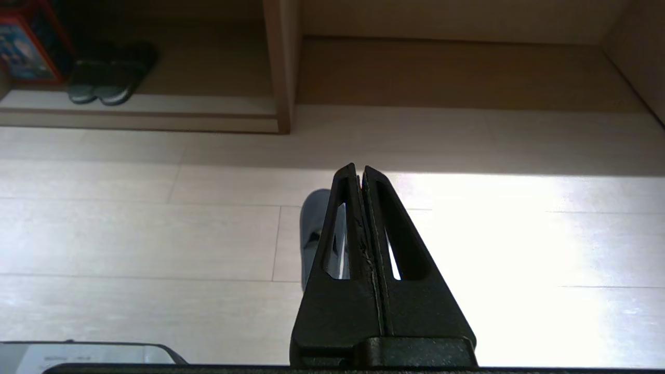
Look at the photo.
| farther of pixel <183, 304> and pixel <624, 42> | pixel <624, 42> |
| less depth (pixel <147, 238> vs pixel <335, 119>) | pixel <147, 238> |
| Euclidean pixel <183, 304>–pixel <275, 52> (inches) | 23.5 |
